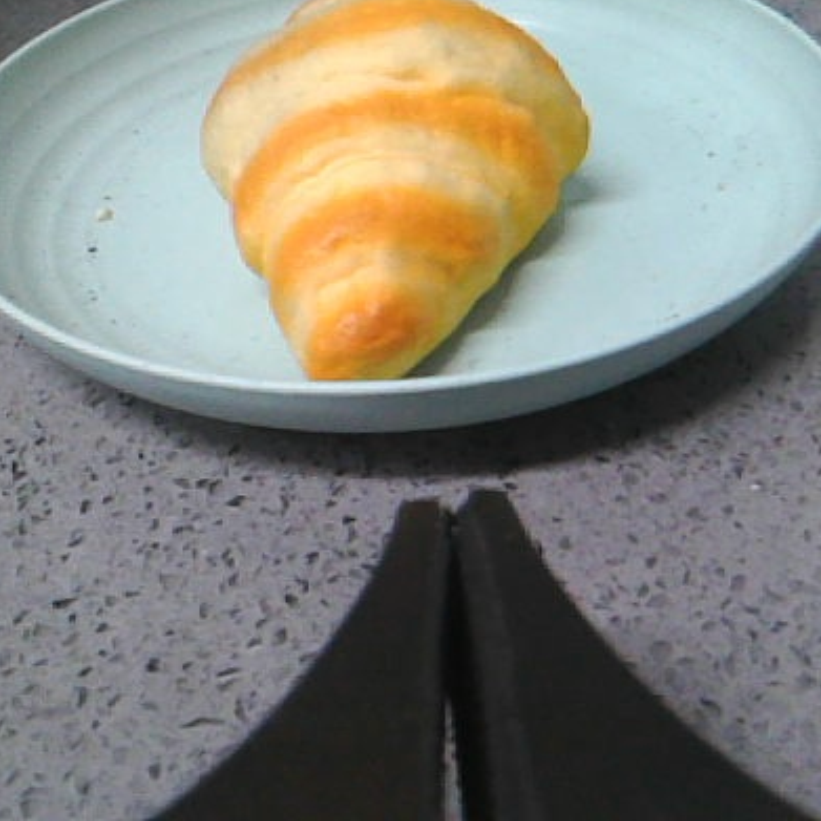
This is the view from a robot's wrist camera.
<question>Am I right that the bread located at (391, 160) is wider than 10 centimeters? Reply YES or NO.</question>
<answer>NO</answer>
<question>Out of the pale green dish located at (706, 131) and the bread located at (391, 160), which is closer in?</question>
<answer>bread</answer>
